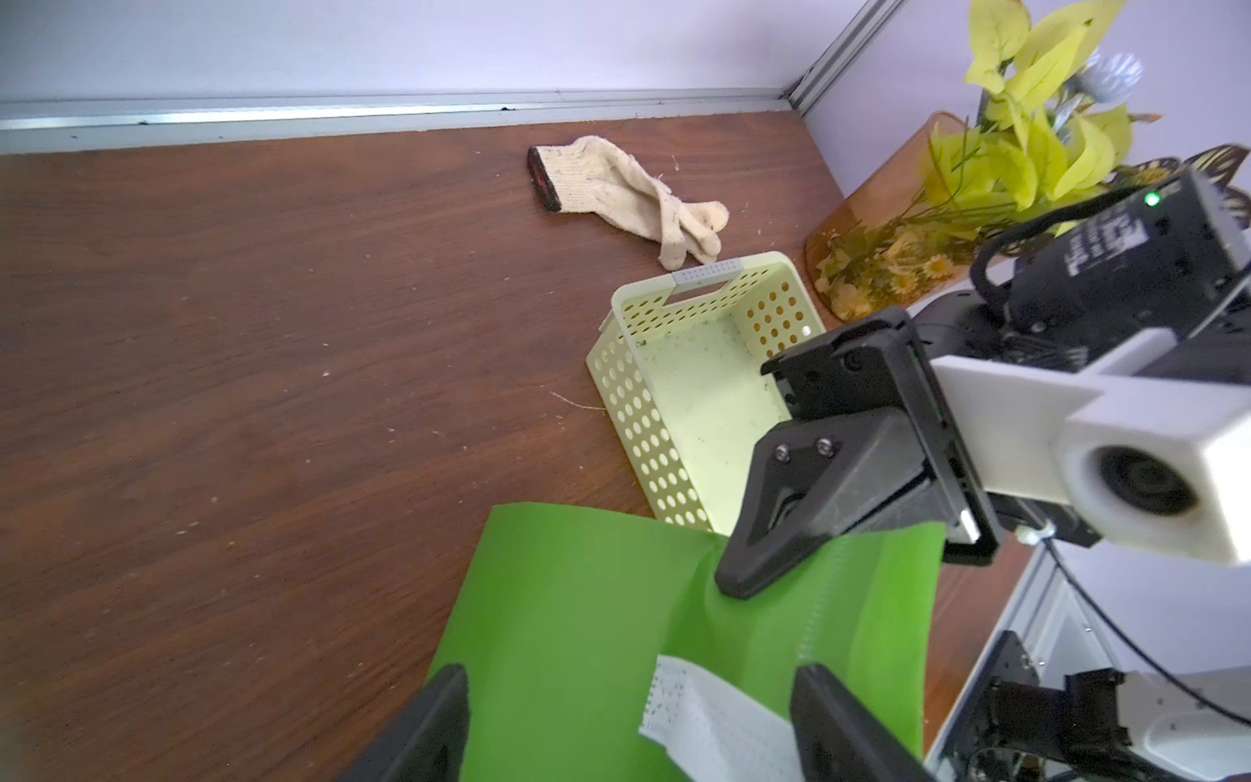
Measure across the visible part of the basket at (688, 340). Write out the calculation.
Actual size ≈ 20.7 cm
Edge pixels: (644, 492), (741, 258)
Size in pixels = √((741 − 644)² + (492 − 258)²) = 253 px
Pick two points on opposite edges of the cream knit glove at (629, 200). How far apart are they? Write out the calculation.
Actual size ≈ 21.2 cm
Edge pixels: (529, 150), (720, 247)
Size in pixels = √((720 − 529)² + (247 − 150)²) = 214 px
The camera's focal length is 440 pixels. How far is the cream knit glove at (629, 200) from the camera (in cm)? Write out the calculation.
Distance from the camera = focal length × actual size / size in pixels = 440 × 21.2 / 214 = 43.6 cm
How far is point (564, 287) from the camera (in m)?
0.397
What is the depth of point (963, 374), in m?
0.148
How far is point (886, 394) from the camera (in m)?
0.153
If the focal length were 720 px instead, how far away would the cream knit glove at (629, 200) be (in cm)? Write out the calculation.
Distance from the camera = focal length × actual size / size in pixels = 720 × 21.2 / 214 = 71.3 cm
